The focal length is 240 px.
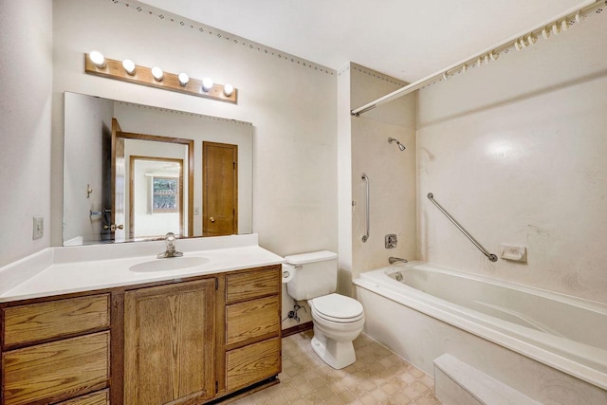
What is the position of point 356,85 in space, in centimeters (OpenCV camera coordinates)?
(51, -113, 236)

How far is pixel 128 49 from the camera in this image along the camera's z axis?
1.60 m

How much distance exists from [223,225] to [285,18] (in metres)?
1.60

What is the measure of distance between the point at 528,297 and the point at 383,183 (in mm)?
1428

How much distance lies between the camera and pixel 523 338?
4.25 ft

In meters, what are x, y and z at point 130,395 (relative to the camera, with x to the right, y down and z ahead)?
(-0.83, 0.93, 1.17)

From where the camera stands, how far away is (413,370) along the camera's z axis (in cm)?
176

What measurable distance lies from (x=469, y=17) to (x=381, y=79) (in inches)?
34.4

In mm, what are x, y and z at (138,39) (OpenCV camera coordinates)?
(-1099, -1089, 1630)

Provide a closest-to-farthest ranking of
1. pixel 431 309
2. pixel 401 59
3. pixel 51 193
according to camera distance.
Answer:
1. pixel 51 193
2. pixel 431 309
3. pixel 401 59

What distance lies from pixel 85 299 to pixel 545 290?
2888 millimetres

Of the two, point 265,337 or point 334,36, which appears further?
point 334,36

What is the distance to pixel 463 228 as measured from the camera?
2.32 metres

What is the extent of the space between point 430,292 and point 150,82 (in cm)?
298

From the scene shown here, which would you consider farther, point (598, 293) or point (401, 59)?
point (401, 59)

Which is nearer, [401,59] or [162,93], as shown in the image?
[162,93]

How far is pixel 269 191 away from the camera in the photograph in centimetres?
210

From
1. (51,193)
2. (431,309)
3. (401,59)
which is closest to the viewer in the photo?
(51,193)

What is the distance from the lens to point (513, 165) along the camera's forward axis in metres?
2.00

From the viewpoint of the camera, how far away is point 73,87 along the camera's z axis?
1456 millimetres

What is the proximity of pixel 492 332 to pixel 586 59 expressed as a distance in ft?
6.32

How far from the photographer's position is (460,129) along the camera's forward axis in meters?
2.36

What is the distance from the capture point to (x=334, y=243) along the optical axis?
246cm
